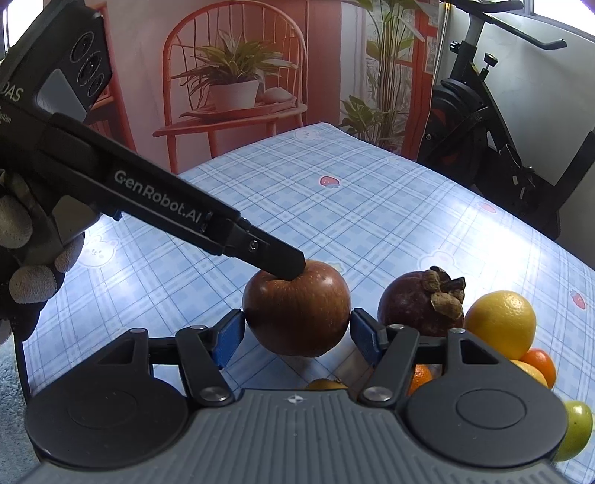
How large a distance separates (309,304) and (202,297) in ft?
0.41

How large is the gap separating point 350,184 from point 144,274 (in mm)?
253

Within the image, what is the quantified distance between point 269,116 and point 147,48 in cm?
41.0

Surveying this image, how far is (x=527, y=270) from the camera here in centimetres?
21.6

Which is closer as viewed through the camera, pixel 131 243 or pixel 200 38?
pixel 131 243

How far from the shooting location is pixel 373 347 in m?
0.09

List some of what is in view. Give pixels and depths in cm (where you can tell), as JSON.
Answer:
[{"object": "green fruit", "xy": [575, 428]}, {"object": "yellow citrus", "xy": [499, 324], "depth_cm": 12.8}, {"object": "checked tablecloth", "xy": [334, 216], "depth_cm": 28.3}, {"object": "apple", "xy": [298, 309], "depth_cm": 11.4}, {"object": "mangosteen", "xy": [417, 306], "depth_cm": 13.8}]

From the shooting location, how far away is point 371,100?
79.9cm

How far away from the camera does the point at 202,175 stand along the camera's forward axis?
360 millimetres

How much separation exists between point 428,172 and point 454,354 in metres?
0.36

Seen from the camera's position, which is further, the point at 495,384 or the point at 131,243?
the point at 131,243

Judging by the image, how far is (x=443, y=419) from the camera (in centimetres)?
4.3

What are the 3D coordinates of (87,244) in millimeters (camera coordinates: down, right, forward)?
(-1, -246, 263)

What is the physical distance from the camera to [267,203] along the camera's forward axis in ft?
0.99

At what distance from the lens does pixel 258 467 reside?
1.41 inches

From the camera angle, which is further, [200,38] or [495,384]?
[200,38]

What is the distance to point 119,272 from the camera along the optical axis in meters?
0.23

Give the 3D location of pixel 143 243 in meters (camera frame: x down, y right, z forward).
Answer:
(-0.002, -0.158, 0.260)
